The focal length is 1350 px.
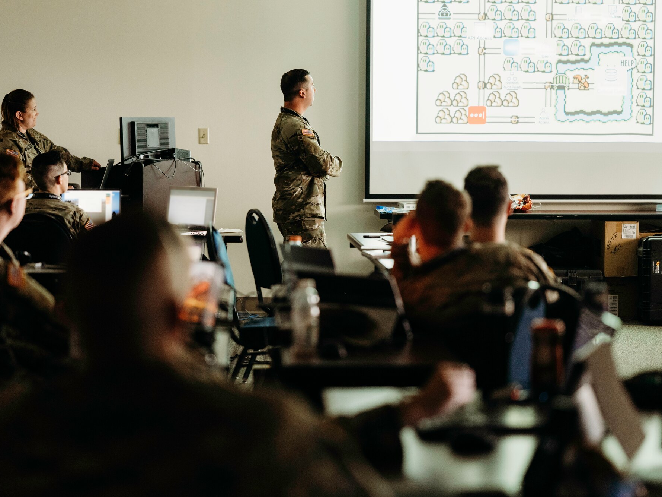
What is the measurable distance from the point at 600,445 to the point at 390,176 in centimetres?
868

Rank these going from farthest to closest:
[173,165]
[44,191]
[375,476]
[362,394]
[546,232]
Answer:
[546,232], [173,165], [44,191], [362,394], [375,476]

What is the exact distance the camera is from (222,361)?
3.19 m

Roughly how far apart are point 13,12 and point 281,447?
32.0 ft

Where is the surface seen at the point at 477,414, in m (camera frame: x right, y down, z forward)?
(0.26, 0.30, 2.44)

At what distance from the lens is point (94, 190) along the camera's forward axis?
7.75 m

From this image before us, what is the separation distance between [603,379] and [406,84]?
8371 millimetres

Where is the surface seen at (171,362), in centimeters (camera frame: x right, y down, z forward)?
(-16, 12, 138)

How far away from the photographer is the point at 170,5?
10.6 meters

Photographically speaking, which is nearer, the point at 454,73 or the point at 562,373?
the point at 562,373

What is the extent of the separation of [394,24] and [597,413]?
8.41 metres

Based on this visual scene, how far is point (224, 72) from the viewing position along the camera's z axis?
421 inches

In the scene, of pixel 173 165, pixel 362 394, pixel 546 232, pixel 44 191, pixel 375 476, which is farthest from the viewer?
pixel 546 232

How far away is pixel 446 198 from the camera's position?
12.4ft

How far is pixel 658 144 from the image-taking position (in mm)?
10851

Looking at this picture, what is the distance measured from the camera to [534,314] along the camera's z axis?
3.27 m

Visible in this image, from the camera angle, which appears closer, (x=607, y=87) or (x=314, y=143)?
(x=314, y=143)

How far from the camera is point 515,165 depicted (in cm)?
1088

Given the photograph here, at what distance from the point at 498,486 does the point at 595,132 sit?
29.6ft

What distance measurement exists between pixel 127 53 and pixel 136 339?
9423mm

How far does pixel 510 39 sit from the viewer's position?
1049 centimetres

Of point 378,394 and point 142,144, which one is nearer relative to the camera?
point 378,394

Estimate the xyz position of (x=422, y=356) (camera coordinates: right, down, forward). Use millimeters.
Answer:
(201, 239, 2973)
